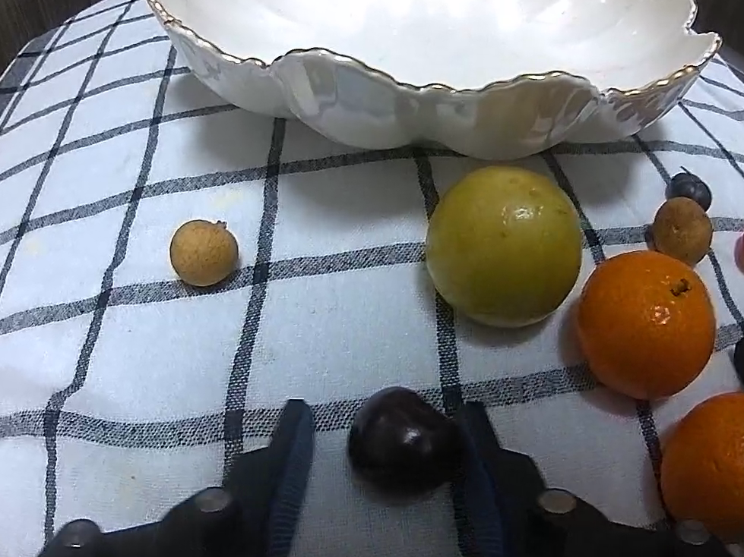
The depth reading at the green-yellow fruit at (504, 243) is 11.9 centimetres.
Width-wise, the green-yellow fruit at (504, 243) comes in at 4.5 centimetres.
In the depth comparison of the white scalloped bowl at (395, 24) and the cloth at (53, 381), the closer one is the cloth.
